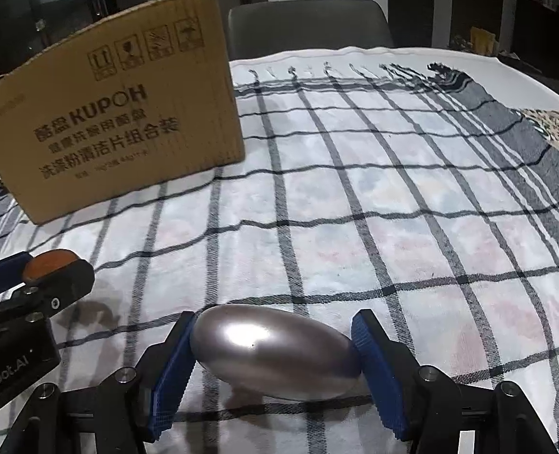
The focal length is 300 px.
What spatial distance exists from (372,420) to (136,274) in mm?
167

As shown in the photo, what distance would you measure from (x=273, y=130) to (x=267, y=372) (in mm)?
249

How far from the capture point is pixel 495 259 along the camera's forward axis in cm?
16.1

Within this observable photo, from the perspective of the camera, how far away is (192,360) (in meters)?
0.099

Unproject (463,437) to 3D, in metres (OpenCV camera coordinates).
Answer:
(0.090, 0.100, 0.095)

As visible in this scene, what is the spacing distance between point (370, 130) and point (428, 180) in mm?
88

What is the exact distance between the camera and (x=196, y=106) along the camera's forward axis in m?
0.204

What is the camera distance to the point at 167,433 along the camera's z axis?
11.3 centimetres

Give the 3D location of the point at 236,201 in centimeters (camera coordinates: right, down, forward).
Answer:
(-3.2, -1.9, 22.0)

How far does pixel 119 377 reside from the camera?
0.222 feet

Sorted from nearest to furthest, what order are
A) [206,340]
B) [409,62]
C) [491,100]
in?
[206,340], [491,100], [409,62]

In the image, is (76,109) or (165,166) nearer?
(76,109)

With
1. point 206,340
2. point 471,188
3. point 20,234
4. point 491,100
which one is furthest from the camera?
point 491,100

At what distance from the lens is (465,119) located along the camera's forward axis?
0.292m

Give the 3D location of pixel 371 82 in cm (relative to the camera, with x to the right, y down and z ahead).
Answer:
(13.1, -20.5, 37.2)

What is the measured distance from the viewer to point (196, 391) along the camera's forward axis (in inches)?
5.08

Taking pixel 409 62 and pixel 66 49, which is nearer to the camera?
pixel 66 49

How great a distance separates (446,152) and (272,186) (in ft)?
0.558

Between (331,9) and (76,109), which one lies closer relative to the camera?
(76,109)

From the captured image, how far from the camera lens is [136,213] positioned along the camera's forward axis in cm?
22.5

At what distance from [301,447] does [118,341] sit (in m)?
0.119

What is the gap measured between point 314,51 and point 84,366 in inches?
23.08

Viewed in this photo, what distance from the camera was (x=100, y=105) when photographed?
0.178 metres
